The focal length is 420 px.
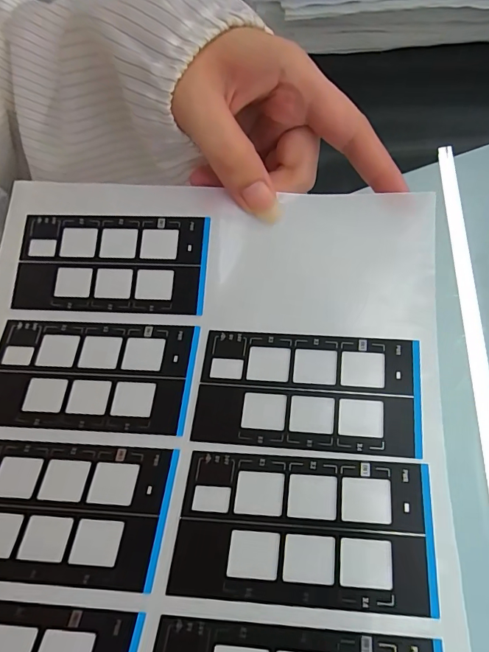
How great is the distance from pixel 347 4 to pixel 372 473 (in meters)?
0.320

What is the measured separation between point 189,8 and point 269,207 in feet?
0.287

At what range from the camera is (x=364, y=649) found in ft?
0.448

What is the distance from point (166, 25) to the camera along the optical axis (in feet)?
0.544

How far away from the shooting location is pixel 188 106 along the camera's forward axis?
169 millimetres

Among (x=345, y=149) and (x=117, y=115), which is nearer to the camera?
(x=345, y=149)

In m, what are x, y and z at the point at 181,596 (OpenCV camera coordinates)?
(-0.018, 0.089, 0.155)

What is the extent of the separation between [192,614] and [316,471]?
0.060m

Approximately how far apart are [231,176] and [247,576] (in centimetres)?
15.2

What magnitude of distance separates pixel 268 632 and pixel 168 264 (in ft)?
0.471

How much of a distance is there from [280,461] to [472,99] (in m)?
0.374

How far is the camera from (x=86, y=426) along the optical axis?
0.615ft

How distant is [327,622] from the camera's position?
14.2cm

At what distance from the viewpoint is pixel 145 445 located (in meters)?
0.179

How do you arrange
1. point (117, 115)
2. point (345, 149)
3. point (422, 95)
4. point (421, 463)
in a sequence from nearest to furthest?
point (421, 463) → point (345, 149) → point (117, 115) → point (422, 95)

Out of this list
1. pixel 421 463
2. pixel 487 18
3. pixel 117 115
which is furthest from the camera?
pixel 487 18

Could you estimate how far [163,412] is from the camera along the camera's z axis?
0.599 ft

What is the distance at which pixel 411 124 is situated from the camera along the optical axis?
1.220 feet

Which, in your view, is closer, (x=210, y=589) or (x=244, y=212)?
(x=210, y=589)

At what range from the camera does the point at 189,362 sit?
187 mm

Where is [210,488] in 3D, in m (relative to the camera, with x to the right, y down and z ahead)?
(-0.010, 0.059, 0.167)

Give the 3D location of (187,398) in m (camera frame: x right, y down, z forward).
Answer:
(-0.021, 0.028, 0.182)
